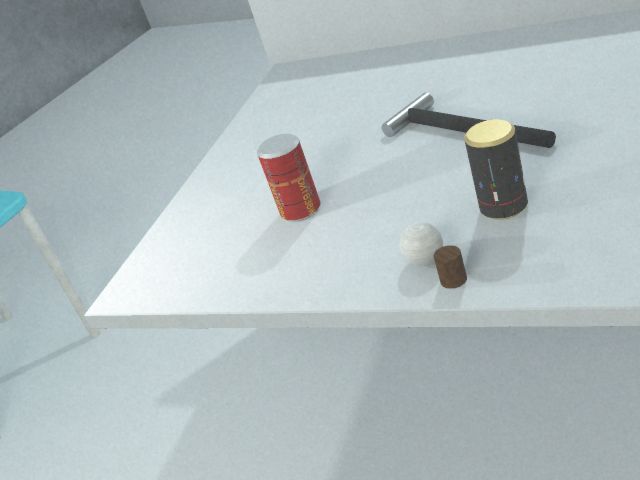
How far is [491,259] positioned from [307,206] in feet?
1.04

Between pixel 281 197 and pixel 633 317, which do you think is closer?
pixel 633 317

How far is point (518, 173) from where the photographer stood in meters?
1.08

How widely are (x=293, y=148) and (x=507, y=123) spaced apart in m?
0.31

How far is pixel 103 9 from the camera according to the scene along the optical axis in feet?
13.95

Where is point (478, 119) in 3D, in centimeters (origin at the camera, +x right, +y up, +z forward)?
(25.2, 19.1, 130.9)

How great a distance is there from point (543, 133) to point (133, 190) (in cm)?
198.8

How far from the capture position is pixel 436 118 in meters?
1.36

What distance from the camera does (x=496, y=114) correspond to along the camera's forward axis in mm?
1359

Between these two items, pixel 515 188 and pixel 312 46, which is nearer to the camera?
pixel 515 188

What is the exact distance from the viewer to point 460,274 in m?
1.02

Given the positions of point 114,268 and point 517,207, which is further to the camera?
point 114,268

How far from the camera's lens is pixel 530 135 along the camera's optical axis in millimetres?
1232

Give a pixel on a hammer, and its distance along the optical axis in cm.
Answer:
(455, 122), 133.3 cm

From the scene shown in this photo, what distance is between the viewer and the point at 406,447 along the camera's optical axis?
1.63m

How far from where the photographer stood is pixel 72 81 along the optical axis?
4.12 meters

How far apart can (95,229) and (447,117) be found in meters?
1.74

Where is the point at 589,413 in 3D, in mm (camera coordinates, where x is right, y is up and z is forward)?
(513, -331, 1571)
